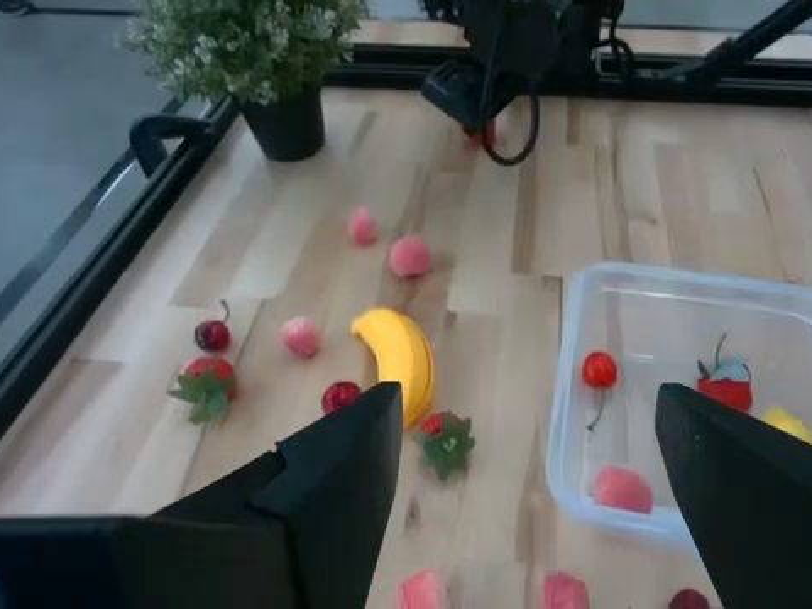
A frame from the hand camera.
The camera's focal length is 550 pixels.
After going 400 mm forward, am I still short of the strawberry located at x=203, y=389? Yes or no? Answer: No
Which side of the fingers is the strawberry located at x=203, y=389 on, and how far over? Answer: Left 189 mm
